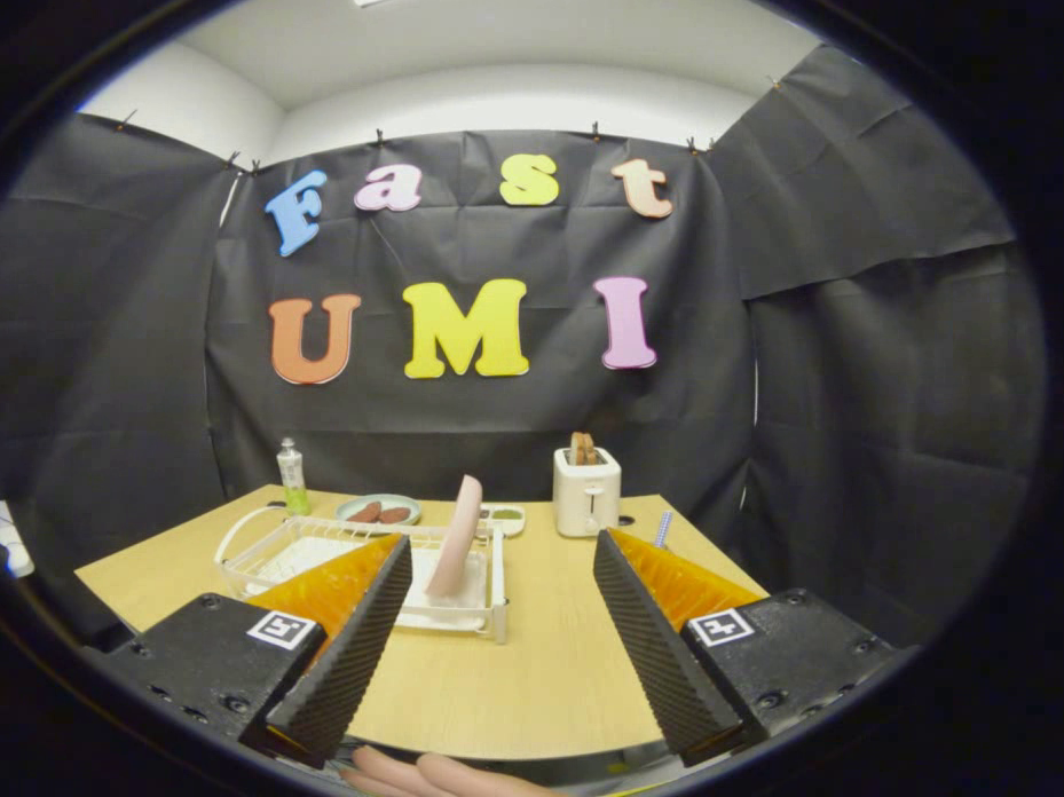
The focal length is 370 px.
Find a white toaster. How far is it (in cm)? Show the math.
Position in the image: (588, 492)
Opposite edges: (553, 492), (620, 492)
Size in pixels = 620 - 553 = 67 px
Real size ≈ 13.1 cm
Distance = focal length * real size / size in pixels = 370 * 13.1 / 67 = 72.3 cm
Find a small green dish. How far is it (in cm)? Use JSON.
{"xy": [378, 509], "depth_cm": 79.5}
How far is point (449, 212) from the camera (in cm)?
101.8
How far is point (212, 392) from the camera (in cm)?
97.2
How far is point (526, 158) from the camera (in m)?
1.021
